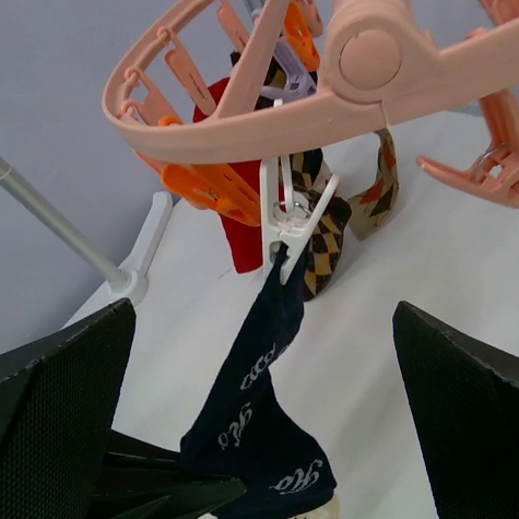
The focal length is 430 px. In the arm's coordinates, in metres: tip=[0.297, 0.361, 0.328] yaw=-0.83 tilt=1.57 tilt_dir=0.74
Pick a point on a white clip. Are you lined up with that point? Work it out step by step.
White clip: pixel (282, 228)
Where the gripper would land, going straight down: (407, 493)
Gap right in the image ≈ 0.008 m (as if seen from straight overhead; perspective puts the point's pixel left of the landing spot)
Gap up in the image ≈ 0.038 m
Image right, in the arm's axes = (cos(yaw), sin(yaw)) = (cos(-0.83), sin(-0.83)) = (0.675, -0.738)
Image up, in the arm's axes = (-sin(yaw), cos(yaw)) = (0.738, 0.675)
Move = gap right * image right + gap up * image up = 0.008 * (0.675, -0.738) + 0.038 * (0.738, 0.675) = (0.033, 0.020) m
Target = tip + move = (0.297, 0.361) + (0.033, 0.020) = (0.330, 0.381) m
Distance to move = sqrt(0.033^2 + 0.020^2) = 0.039 m
Lined up (within 0.02 m)? 0.039 >= 0.02, so no
